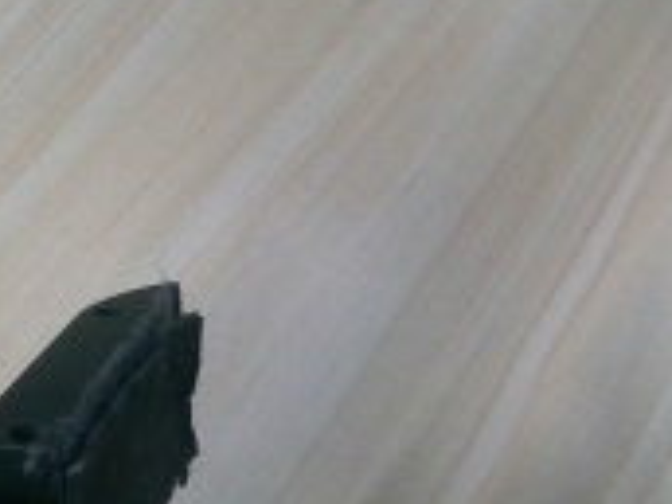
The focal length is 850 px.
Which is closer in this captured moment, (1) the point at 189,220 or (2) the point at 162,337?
(2) the point at 162,337

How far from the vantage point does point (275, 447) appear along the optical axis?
14.7 cm

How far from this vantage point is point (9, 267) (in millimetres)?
170

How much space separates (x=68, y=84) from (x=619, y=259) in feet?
0.395

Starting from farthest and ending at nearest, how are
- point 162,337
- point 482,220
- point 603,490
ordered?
1. point 482,220
2. point 603,490
3. point 162,337

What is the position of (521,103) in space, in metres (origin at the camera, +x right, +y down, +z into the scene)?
(0.037, -0.029, 0.168)

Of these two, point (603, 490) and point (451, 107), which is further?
point (451, 107)

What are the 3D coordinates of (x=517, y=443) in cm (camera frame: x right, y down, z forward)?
(3.1, 3.2, 14.0)

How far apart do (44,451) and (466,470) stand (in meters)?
0.088

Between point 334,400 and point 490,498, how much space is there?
3.2cm

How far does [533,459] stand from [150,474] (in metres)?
0.074

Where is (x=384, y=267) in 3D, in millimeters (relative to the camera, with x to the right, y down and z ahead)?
(9, 3, 158)

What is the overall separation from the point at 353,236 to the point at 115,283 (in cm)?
4.7

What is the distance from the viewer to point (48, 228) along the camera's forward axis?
0.172 metres

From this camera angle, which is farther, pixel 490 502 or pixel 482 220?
pixel 482 220

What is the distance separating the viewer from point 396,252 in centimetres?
15.9

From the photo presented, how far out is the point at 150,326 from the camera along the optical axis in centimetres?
9.0

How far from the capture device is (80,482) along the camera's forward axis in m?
0.069

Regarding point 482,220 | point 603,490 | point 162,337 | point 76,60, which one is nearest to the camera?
point 162,337

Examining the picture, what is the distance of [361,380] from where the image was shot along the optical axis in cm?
14.9

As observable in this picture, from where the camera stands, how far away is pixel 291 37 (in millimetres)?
184

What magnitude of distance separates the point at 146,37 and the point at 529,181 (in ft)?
0.294

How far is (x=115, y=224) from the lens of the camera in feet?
0.558
